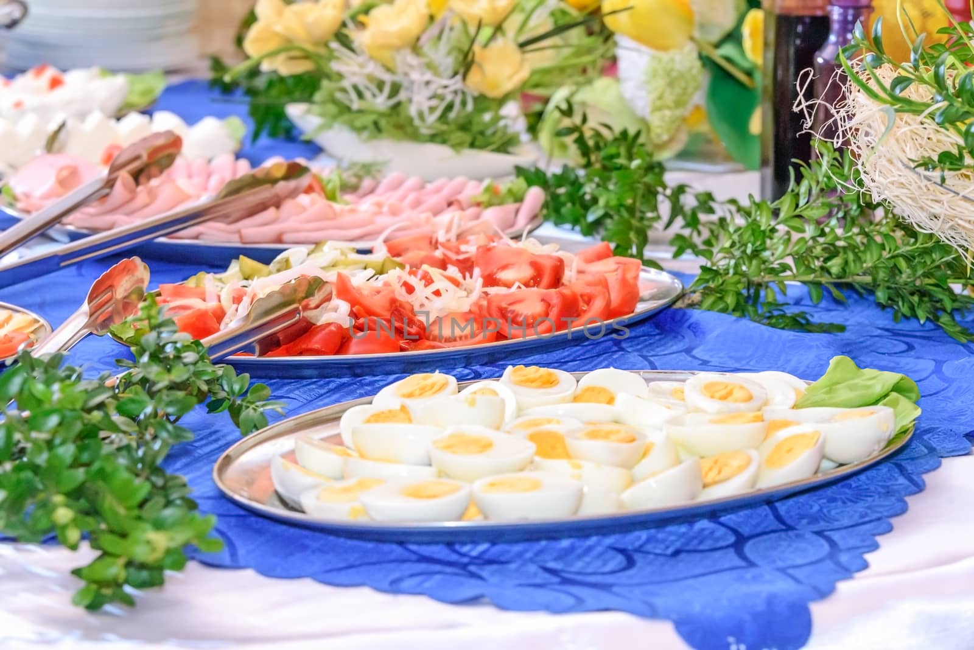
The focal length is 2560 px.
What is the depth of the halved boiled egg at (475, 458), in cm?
137.9
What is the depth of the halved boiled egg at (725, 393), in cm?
145.5
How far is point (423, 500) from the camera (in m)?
1.342
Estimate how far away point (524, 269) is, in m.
1.722
